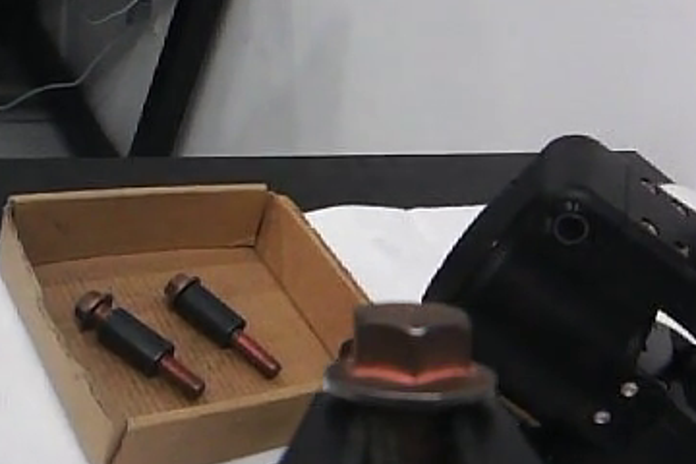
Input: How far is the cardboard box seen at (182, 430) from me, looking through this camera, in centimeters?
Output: 39.8 cm.
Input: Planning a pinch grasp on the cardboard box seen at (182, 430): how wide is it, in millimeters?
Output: That'd be about 165 mm.
